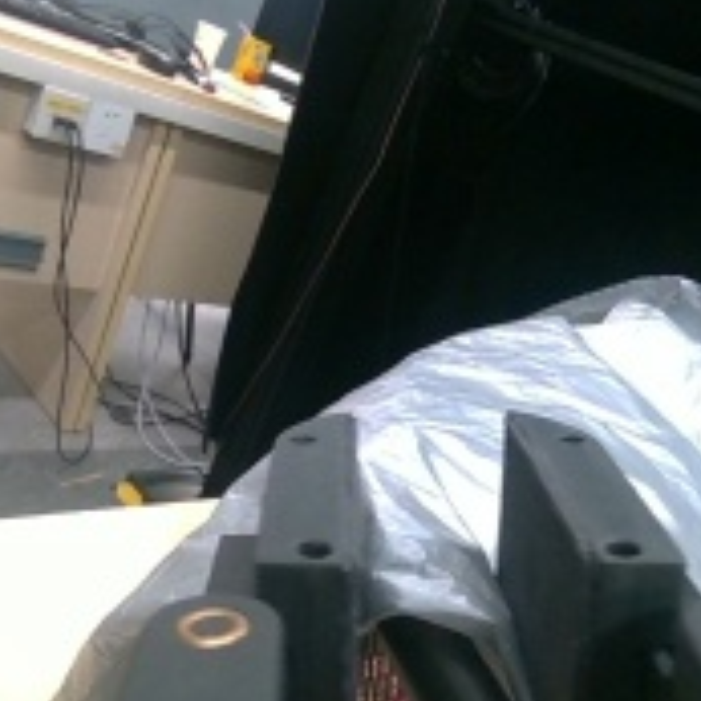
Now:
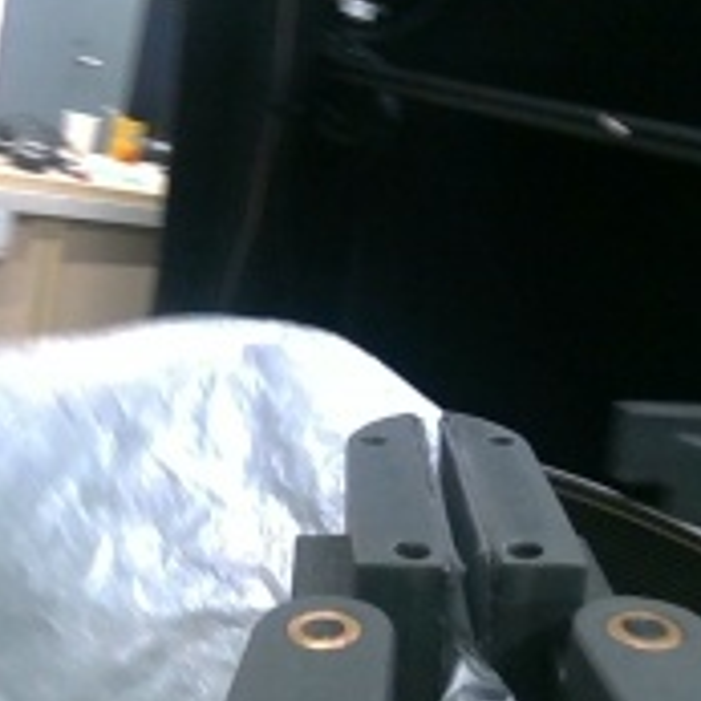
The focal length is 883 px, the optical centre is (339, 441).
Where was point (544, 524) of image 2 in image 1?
on the gripper
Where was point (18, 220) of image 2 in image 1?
[138, 122]
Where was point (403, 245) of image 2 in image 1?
[526, 214]
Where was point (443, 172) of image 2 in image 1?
[585, 145]
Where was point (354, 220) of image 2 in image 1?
[479, 180]
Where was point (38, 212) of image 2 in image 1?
[160, 117]
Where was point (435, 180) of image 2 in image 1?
[575, 152]
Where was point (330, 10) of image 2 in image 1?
out of view
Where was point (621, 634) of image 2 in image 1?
on the gripper
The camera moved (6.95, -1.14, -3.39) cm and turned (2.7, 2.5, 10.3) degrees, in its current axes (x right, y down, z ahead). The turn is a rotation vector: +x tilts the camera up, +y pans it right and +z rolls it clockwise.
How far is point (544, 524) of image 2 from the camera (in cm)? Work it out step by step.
Match in image 1: it moves with the camera, so can't triangulate
Depth ≈ 8.9 cm
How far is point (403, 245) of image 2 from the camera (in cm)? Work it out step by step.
Match in image 1: (526, 214)
Lens distortion: small
With the camera's turn undone = (526, 214) rotated by (-2.7, -2.5, -10.3) degrees = (445, 233)
Shift in x = 445 - 403 = 42 px
Pixels from centre = 445 - 339 = 106 px
Depth = (focal length * move right - pixels from centre * move ahead) / shift = (883 * 6.95 - 106 * (-3.39)) / 42 = (6136.85 - (-359.34)) / 42 = 6496.19 / 42 = 154.7 cm
